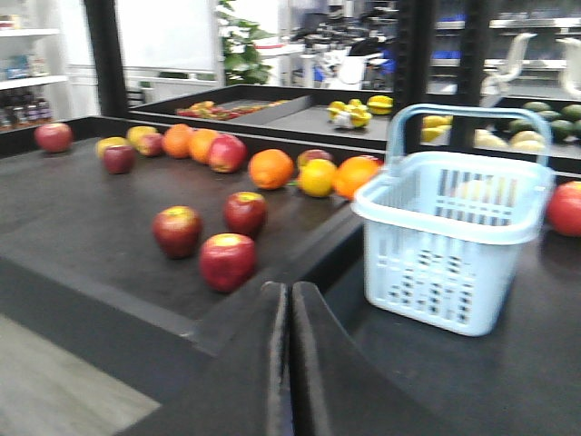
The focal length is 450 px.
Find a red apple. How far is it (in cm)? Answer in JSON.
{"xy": [245, 208], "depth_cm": 74.9}
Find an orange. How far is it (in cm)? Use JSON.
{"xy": [270, 167], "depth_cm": 99.5}
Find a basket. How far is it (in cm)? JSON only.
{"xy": [460, 270], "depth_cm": 49.6}
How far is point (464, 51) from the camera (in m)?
0.900
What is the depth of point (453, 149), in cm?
98.0
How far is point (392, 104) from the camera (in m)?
1.018
